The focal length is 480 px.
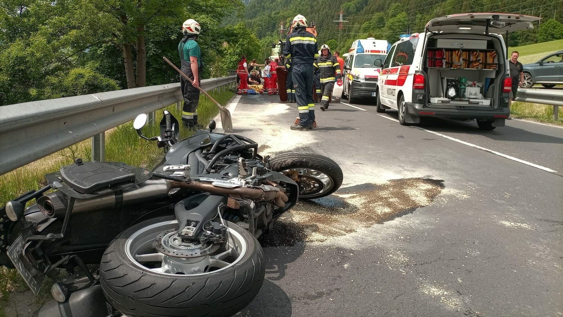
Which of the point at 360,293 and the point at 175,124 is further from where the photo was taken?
the point at 175,124

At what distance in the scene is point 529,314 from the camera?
262 cm

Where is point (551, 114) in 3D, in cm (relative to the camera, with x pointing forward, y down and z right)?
(1284, -116, 717)

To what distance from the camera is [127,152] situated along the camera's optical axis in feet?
17.7

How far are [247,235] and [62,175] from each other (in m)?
0.92

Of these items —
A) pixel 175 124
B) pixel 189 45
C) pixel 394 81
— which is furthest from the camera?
pixel 394 81

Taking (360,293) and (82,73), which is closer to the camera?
(360,293)

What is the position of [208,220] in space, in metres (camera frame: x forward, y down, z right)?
(2.38, 0.30, -0.36)

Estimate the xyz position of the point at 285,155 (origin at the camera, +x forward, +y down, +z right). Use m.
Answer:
(4.17, -0.03, 0.04)

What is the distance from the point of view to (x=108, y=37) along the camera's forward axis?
21578 mm

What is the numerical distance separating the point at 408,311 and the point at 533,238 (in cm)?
172

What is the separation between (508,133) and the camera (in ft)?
32.0

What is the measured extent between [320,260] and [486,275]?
107cm

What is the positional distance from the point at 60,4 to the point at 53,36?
4.85 feet

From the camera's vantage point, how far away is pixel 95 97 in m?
4.21

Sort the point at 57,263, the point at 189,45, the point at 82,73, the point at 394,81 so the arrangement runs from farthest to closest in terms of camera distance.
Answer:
the point at 82,73 → the point at 394,81 → the point at 189,45 → the point at 57,263

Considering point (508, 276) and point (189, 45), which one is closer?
point (508, 276)

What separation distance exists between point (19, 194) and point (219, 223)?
209cm

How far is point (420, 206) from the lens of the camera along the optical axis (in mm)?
4578

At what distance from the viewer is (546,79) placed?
2434 cm

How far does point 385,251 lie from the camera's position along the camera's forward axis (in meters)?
3.47

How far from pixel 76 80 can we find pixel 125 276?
73.7 feet

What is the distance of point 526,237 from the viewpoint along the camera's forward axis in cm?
380
